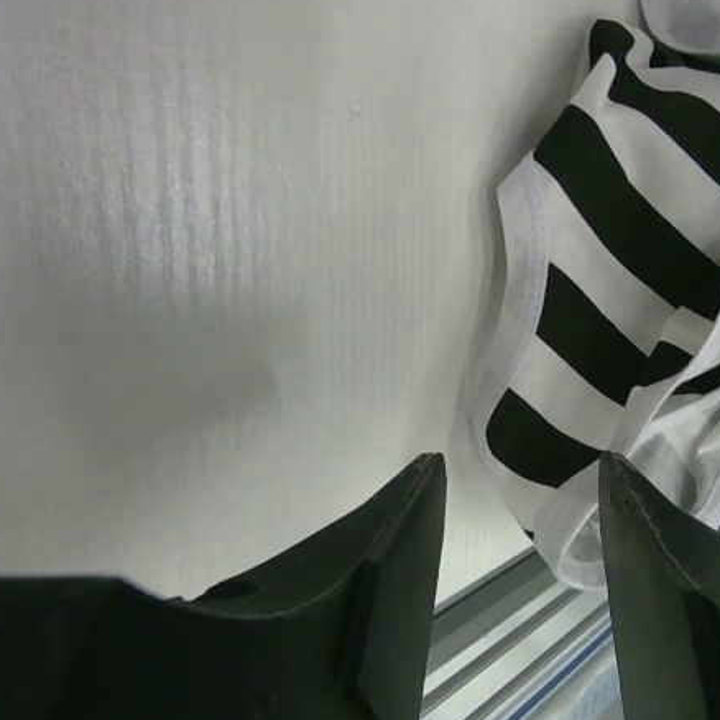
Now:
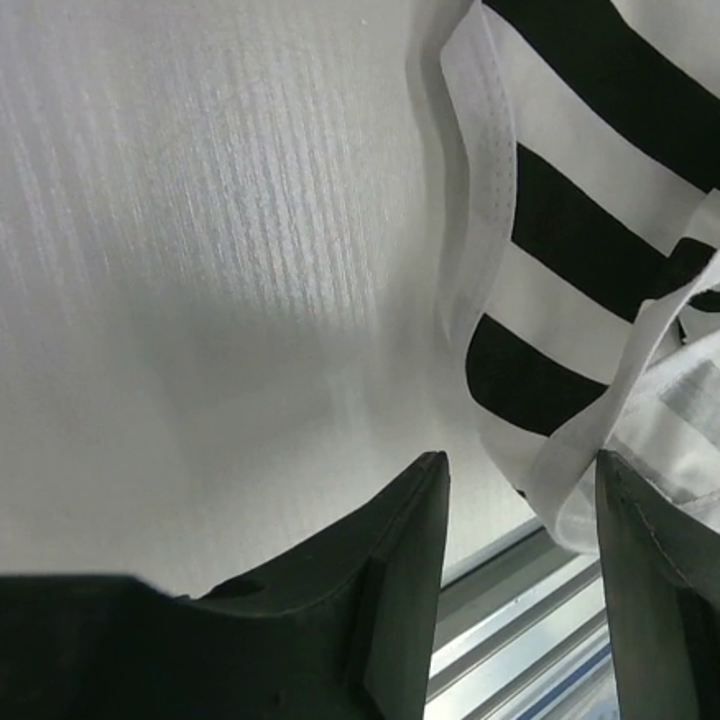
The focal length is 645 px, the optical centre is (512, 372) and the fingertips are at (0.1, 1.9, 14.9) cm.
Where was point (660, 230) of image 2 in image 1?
[641, 334]
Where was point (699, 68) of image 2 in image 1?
[680, 221]
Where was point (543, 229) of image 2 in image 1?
[560, 327]
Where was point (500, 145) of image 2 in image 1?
[536, 262]
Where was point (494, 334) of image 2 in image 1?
[514, 405]
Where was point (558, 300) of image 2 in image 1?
[565, 382]
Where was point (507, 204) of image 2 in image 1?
[535, 307]
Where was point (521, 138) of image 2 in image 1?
[552, 259]
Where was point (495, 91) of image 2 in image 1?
[538, 223]
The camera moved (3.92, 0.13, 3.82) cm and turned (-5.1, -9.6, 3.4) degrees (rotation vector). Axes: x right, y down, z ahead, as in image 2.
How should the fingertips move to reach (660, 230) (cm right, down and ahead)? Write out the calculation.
Same point in image 1: (641, 334)
Lens distortion: small
With the camera's turn undone = (641, 334) rotated by (5.1, 9.6, -3.4) degrees = (756, 261)
Disparity in x = 756 - 660 = 96 px
Pixels from centre = 756 - 512 = 244 px
Depth = (focal length * move right - pixels from centre * move ahead) / disparity = (645 * 3.92 - 244 * 3.82) / 96 = (2528.4 - 932.08) / 96 = 1596.32 / 96 = 16.6 cm
Right of the camera = (x - centre x) * depth / focal length = (660 - 512) * 16.6 / 645 = 3.8 cm
Down from the camera = (y - centre y) * depth / focal length = (230 - 372) * 16.6 / 645 = -3.7 cm
Offset = (right, down, depth) - fingertips = (3.8, -3.7, 16.6) - (0.1, 1.9, 14.9) = (3.7, -5.6, 1.7) cm
Would the fingertips close on that exact spot? no
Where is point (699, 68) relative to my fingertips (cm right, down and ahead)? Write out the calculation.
Same point in image 1: (680, 221)
Lens distortion: small
With the camera's turn undone = (680, 221) rotated by (5.1, 9.6, -3.4) degrees = (796, 134)
Disparity in x = 796 - 699 = 97 px
Pixels from centre = 796 - 512 = 284 px
Depth = (focal length * move right - pixels from centre * move ahead) / disparity = (645 * 3.92 - 284 * 3.82) / 97 = (2528.4 - 1084.88) / 97 = 1443.52 / 97 = 14.9 cm
Right of the camera = (x - centre x) * depth / focal length = (699 - 512) * 14.9 / 645 = 4.3 cm
Down from the camera = (y - centre y) * depth / focal length = (68 - 372) * 14.9 / 645 = -7.0 cm
Offset = (right, down, depth) - fingertips = (4.3, -7.0, 14.9) - (0.1, 1.9, 14.9) = (4.2, -8.9, 0.0) cm
Would the fingertips close on that exact spot? no
